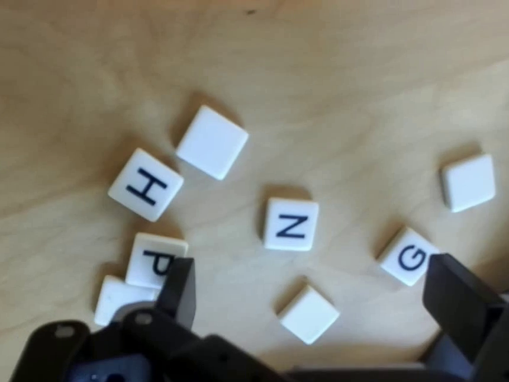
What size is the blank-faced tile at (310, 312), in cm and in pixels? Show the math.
True span ≈ 1.9 cm
Edges: (291, 332), (324, 298)
Span in the image = sqrt((324 - 291)^2 + (332 - 298)^2) = 47 px
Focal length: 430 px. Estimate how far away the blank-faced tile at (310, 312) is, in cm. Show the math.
Depth = focal length * true span / span in the image = 430 * 1.9 / 47 = 17.4 cm
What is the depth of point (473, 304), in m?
0.129
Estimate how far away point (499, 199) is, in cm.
17.5
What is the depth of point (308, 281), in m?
0.172
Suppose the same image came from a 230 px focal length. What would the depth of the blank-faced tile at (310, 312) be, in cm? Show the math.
Depth = focal length * true span / span in the image = 230 * 1.9 / 47 = 9.3 cm
